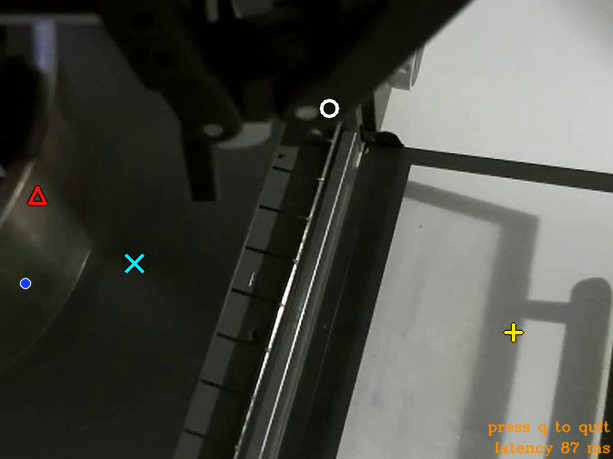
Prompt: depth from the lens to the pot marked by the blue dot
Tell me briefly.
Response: Roughly 16.3 centimetres.

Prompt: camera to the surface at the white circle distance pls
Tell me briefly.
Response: Roughly 11.7 centimetres from the viewpoint.

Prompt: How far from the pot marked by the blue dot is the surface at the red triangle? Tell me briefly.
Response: Around 3.1 centimetres, point to point.

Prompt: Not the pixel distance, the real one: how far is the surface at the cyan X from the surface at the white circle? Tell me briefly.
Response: About 11.1 centimetres.

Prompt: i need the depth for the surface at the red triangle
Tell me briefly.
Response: About 14.5 centimetres from the camera.

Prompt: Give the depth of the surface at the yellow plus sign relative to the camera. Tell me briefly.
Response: Roughly 40.5 centimetres.

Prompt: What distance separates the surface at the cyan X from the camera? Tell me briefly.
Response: 20.4 centimetres.

